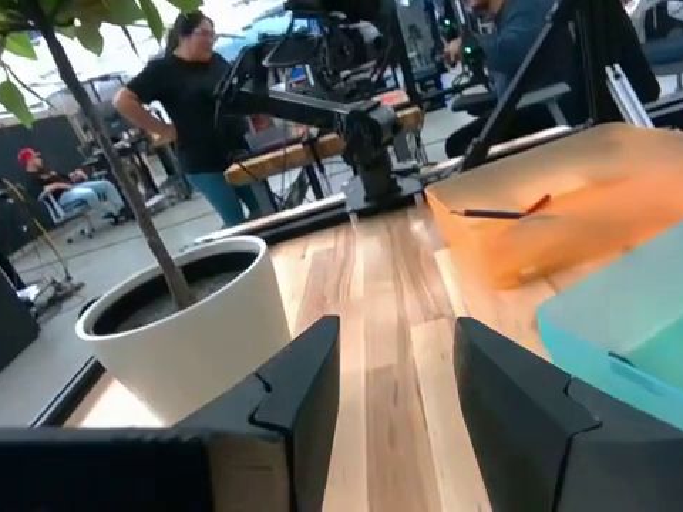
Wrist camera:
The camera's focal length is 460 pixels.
Of the surface at (581, 229) and the surface at (150, 357), the one with the larger depth is the surface at (581, 229).
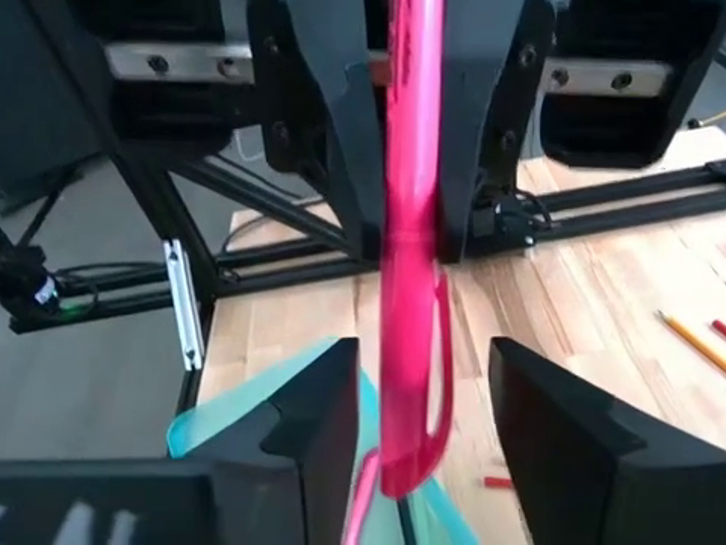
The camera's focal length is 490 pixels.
Of the surface at (210, 52) and the surface at (690, 291), the one with the larger depth is the surface at (690, 291).
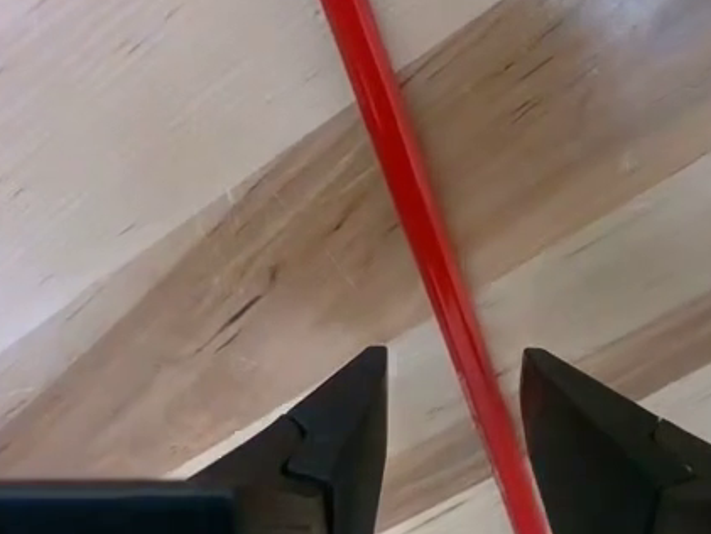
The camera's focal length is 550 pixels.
Of the surface at (44, 288) and the surface at (551, 132), the one with the larger depth is the surface at (44, 288).
